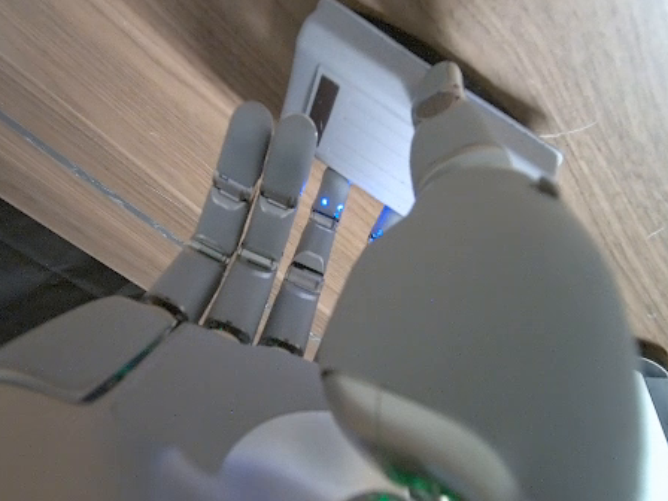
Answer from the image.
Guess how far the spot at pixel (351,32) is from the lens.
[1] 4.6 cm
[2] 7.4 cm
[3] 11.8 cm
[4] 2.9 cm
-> [3] 11.8 cm
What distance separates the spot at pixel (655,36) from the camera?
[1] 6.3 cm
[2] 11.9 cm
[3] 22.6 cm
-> [2] 11.9 cm
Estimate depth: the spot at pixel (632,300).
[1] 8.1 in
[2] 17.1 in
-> [1] 8.1 in
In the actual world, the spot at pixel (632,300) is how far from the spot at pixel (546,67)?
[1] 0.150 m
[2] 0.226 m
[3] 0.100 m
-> [1] 0.150 m
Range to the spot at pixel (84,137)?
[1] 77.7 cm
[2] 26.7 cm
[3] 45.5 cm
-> [2] 26.7 cm
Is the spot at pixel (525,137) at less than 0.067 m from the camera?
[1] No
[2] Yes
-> [1] No
